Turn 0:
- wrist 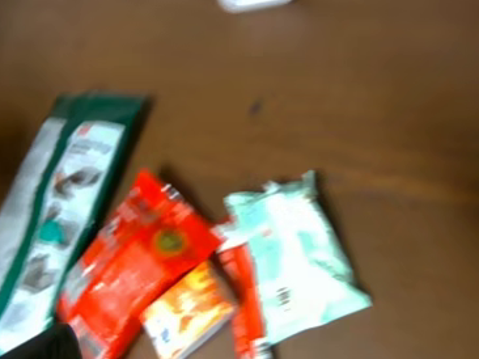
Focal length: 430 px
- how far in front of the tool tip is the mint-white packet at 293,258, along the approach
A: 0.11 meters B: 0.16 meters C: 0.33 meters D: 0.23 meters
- D
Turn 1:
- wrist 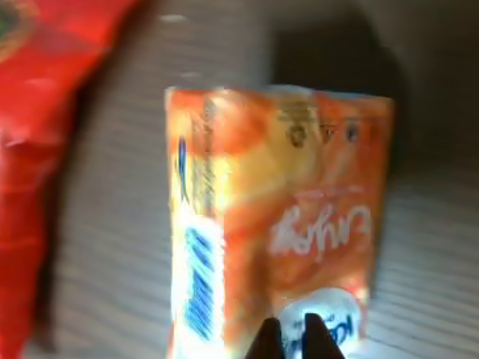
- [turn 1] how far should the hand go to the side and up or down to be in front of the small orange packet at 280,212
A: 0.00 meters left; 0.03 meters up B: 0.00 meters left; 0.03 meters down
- A
